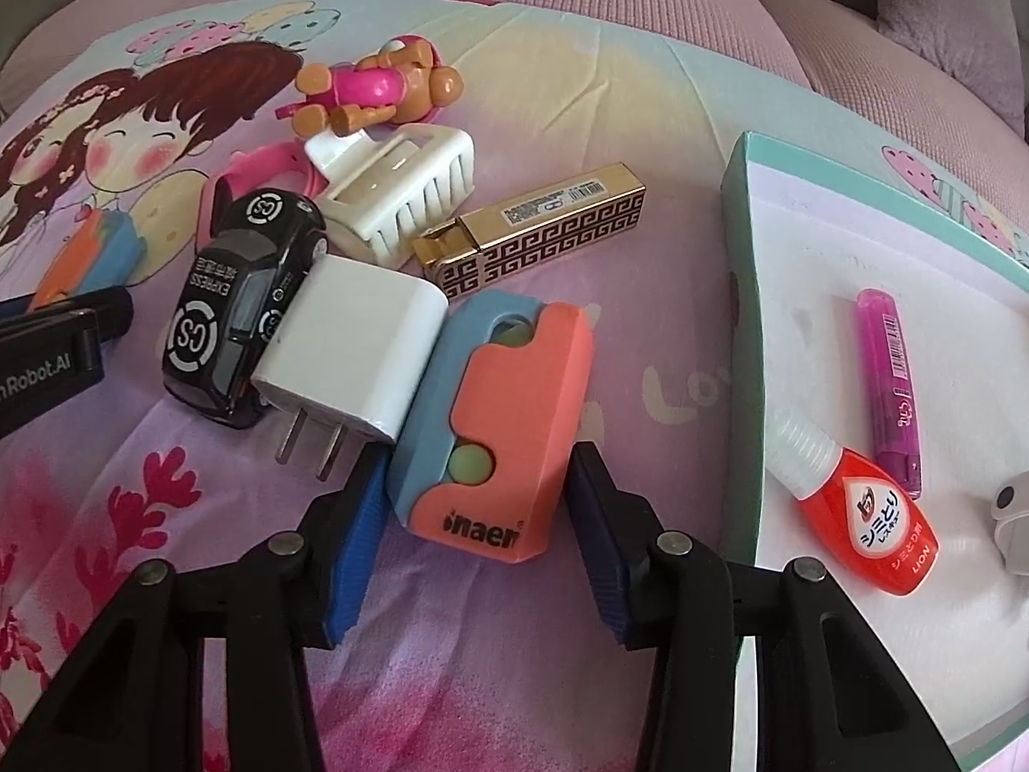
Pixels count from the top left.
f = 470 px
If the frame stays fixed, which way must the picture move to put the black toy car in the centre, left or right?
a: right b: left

a: right

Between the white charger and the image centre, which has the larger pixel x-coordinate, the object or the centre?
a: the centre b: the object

a: the centre

